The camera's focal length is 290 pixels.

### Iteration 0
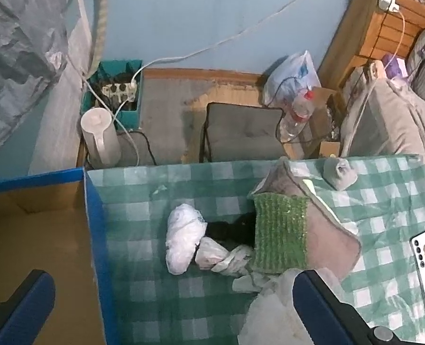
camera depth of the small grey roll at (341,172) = 0.462 meters

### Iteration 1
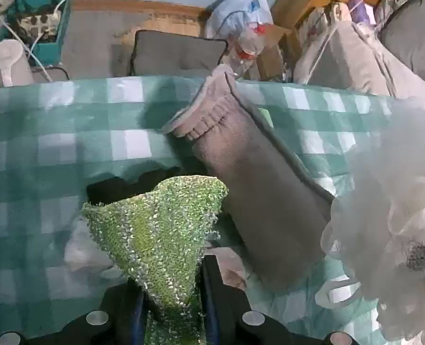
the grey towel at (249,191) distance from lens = 0.236 meters
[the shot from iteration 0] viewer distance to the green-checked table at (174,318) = 0.352 meters
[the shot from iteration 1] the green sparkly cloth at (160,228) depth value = 0.103 meters
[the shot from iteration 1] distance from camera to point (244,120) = 0.241 meters
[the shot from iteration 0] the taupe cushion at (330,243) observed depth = 0.397 meters
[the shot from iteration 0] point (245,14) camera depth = 1.163 meters
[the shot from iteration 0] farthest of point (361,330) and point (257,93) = point (257,93)
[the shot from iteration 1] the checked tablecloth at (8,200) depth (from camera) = 0.204 meters
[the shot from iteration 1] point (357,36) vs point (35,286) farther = point (357,36)
